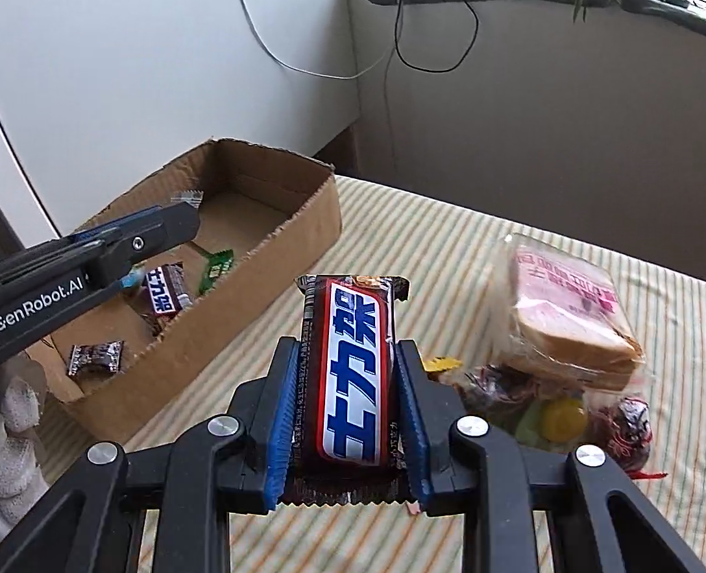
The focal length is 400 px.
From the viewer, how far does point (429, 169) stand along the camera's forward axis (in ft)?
2.542

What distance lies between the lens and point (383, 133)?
773 mm

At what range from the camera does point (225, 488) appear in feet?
0.218

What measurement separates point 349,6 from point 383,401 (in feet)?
2.441

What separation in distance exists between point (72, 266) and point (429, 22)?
2.228 ft

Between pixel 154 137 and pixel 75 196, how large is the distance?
119 millimetres

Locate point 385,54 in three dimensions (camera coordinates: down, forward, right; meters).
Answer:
(-0.424, 0.646, 0.062)

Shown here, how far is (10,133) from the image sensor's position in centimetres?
24.3

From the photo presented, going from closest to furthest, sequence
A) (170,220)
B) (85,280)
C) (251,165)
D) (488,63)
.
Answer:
(85,280) < (170,220) < (251,165) < (488,63)

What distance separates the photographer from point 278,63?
1.734ft

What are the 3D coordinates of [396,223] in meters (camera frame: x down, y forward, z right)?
(-0.055, 0.343, 0.038)

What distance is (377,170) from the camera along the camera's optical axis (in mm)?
852

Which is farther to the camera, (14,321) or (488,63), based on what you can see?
(488,63)

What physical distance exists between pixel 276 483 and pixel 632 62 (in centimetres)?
68.4

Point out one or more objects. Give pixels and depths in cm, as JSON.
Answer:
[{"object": "bagged sandwich", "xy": [567, 314], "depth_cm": 18.8}, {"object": "brown chocolate bar", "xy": [350, 378], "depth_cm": 10.2}, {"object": "striped cloth", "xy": [664, 424], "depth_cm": 19.2}, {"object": "box", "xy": [275, 242], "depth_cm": 25.6}]

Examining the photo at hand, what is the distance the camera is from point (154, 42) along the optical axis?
0.344 meters

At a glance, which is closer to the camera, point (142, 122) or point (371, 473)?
point (371, 473)

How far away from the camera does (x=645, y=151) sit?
0.509m
